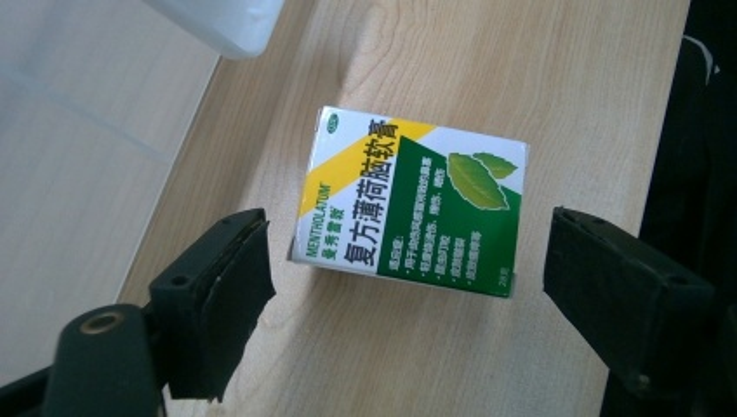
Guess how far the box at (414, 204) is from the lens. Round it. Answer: 11 cm
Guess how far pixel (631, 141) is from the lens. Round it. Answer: 16 cm
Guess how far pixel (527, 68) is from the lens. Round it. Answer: 16 cm
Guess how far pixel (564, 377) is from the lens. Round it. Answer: 14 cm
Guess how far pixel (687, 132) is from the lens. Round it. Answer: 20 cm
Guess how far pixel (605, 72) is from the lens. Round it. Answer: 16 cm
